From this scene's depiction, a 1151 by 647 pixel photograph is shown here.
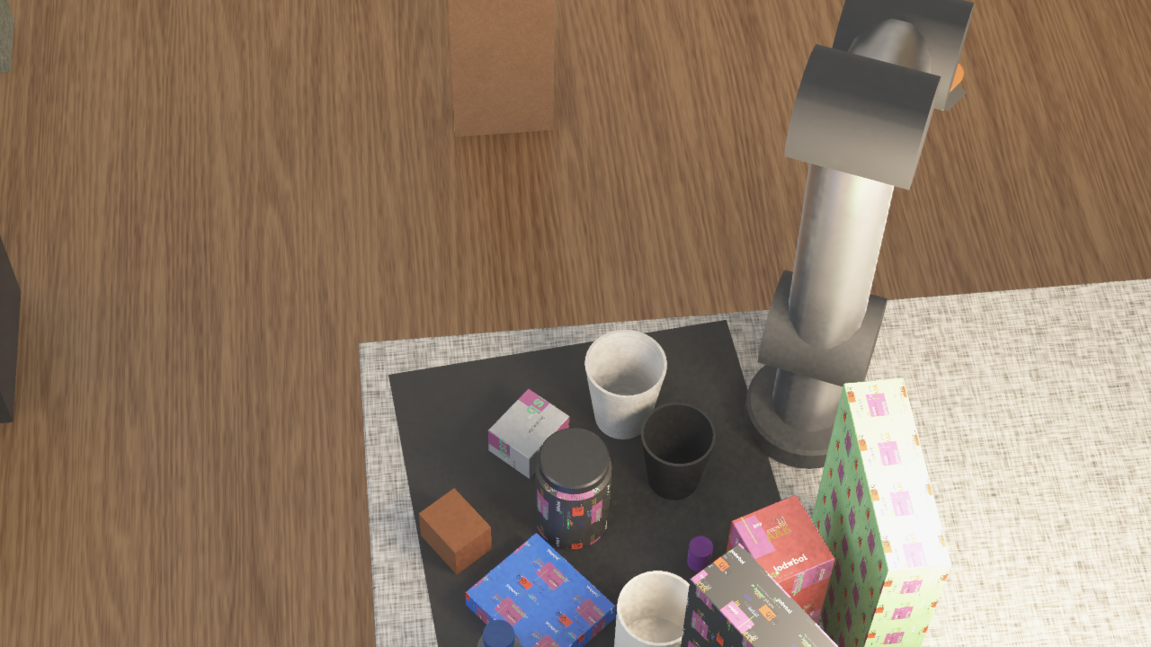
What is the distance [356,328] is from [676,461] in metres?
1.209

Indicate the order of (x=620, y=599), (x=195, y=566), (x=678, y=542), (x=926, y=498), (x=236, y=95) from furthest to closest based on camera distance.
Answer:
(x=236, y=95)
(x=195, y=566)
(x=678, y=542)
(x=620, y=599)
(x=926, y=498)

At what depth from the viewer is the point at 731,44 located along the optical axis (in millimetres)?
3559

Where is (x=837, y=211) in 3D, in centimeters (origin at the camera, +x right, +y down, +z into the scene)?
(22.8, -9.7, 171.2)

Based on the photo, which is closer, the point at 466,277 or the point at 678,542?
the point at 678,542

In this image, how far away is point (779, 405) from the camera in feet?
6.783

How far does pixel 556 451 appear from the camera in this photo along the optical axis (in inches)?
76.61

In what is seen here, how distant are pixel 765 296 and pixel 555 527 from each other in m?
1.320

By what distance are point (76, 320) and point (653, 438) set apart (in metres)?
1.455

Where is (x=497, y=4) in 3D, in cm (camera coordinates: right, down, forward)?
(-12.5, -51.2, 316.3)

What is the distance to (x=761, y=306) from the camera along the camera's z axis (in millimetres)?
3230

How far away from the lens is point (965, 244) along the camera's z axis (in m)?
3.309

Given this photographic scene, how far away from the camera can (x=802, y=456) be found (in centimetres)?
206.1

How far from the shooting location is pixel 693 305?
10.594ft

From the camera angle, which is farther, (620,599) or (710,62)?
(710,62)

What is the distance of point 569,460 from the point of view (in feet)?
6.366

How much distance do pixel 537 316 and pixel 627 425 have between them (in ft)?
3.779
